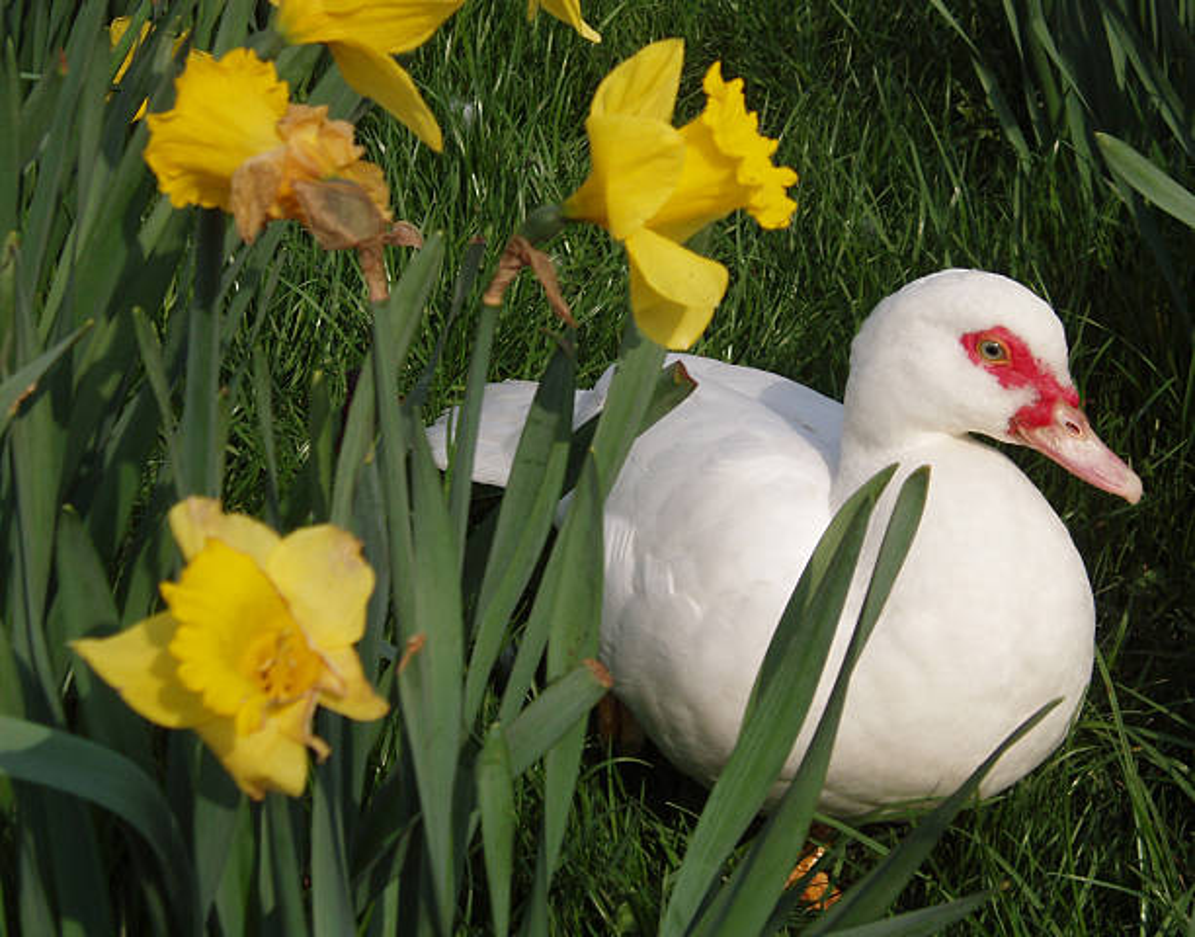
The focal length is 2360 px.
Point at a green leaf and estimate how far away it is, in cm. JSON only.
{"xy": [524, 520], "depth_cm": 77.1}
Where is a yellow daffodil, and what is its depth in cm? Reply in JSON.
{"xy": [248, 643], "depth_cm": 63.4}
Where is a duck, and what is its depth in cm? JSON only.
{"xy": [776, 510], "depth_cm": 104.3}
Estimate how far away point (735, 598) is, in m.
1.017
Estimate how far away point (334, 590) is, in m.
0.641
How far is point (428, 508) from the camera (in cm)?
71.8
